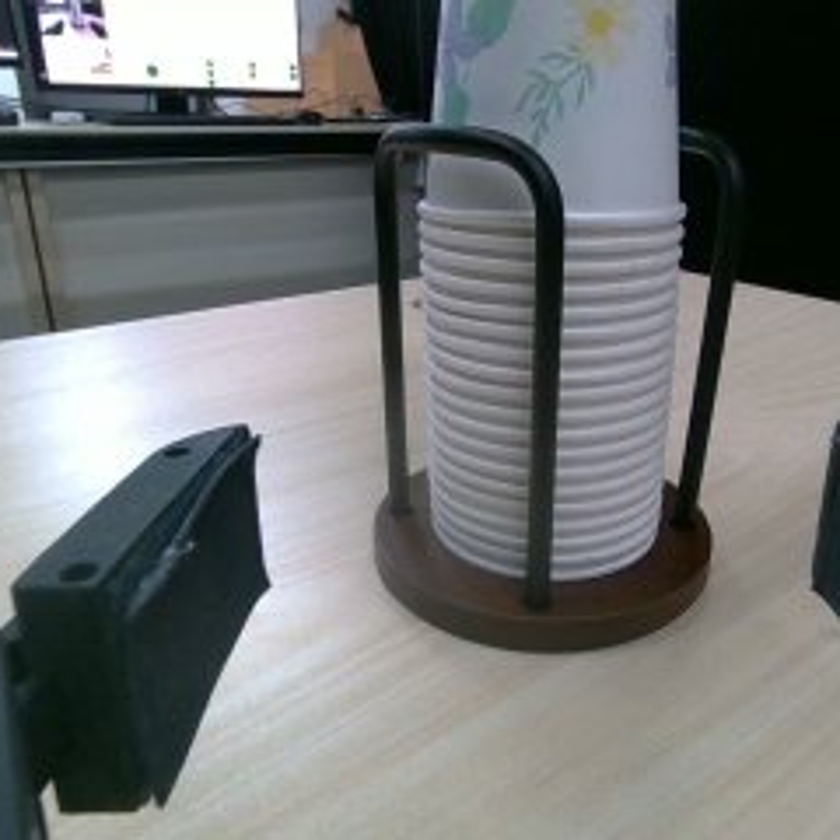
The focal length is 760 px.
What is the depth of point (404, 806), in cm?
15.8
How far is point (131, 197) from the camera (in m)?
1.449
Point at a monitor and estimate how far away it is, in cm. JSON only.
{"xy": [180, 50], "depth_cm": 165.3}
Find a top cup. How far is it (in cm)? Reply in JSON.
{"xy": [554, 68], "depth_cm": 16.9}
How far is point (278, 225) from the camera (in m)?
1.656
